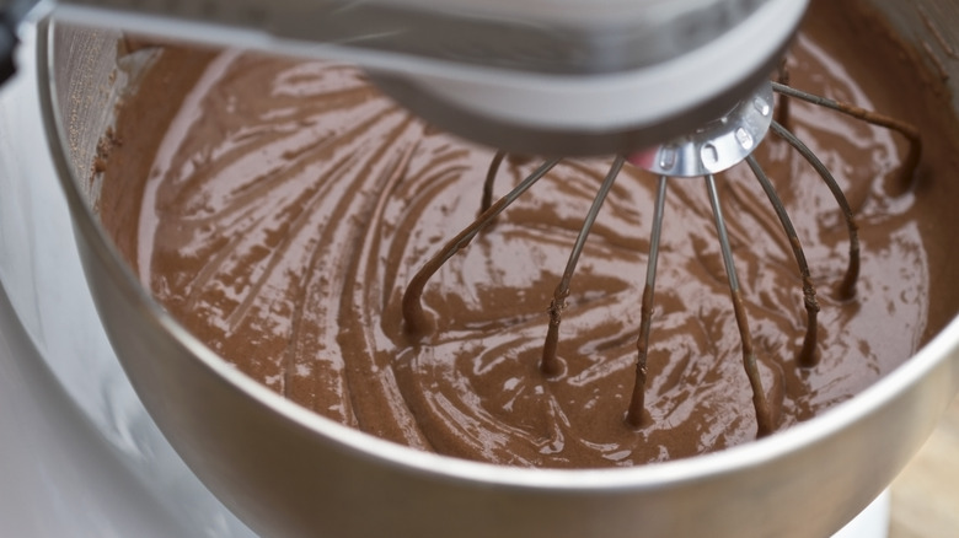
### Ignore everything else; how wide is the whisk wire near (740, 315)? Use a full sentence.
Side to side, the width of the whisk wire near (740, 315) is about 0.002 m.

### Find the distance between the metal whisk hub and the camera. Use a full sentence.
The depth of the metal whisk hub is 0.341 m.

